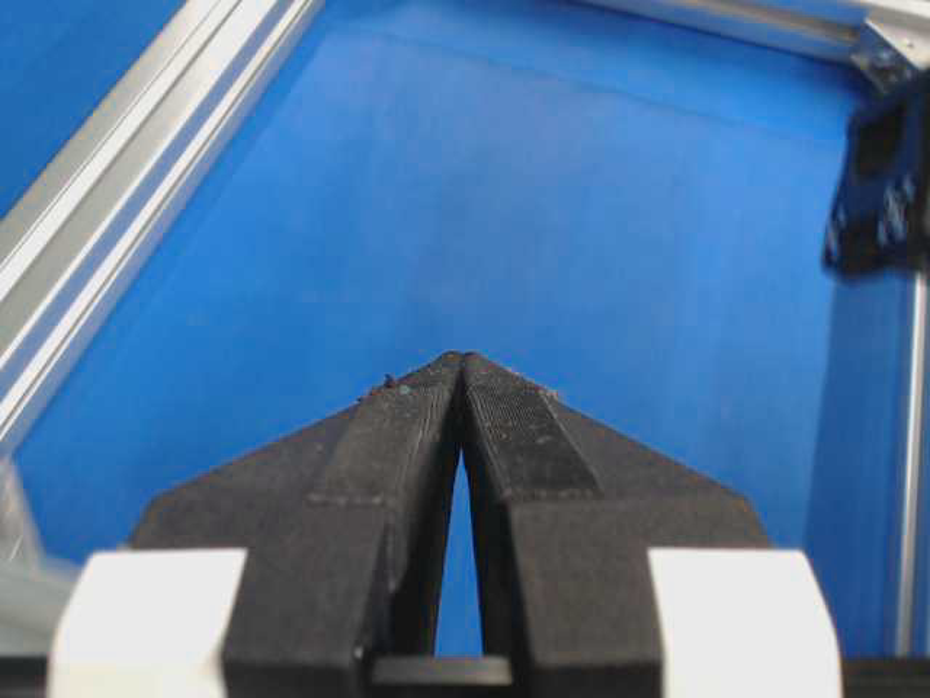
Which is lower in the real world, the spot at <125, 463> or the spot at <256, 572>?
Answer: the spot at <125, 463>
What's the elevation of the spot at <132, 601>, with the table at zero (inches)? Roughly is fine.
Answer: 7 inches
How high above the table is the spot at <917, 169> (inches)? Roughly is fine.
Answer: 5 inches
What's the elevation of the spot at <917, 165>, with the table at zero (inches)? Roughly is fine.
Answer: 5 inches
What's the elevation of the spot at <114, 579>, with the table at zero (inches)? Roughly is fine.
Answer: 7 inches
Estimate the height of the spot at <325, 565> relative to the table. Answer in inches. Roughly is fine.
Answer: 7 inches
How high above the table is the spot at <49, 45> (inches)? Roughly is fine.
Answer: 0 inches
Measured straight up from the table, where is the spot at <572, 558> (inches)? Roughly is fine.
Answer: 7 inches
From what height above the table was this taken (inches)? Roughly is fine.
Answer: 9 inches
